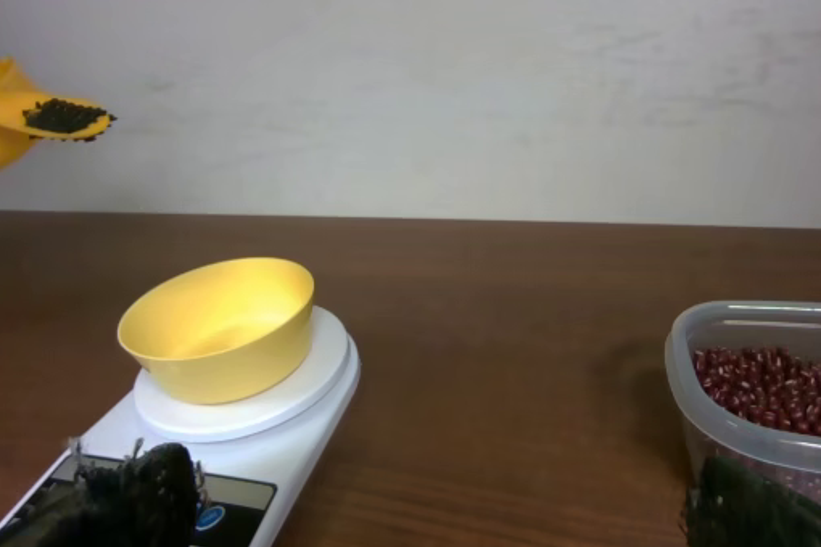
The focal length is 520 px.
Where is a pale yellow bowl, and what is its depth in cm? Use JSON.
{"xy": [216, 330], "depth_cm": 38.5}
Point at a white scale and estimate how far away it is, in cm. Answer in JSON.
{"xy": [255, 438], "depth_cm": 31.2}
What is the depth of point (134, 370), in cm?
42.2
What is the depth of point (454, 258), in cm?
55.4
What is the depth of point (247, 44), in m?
0.595
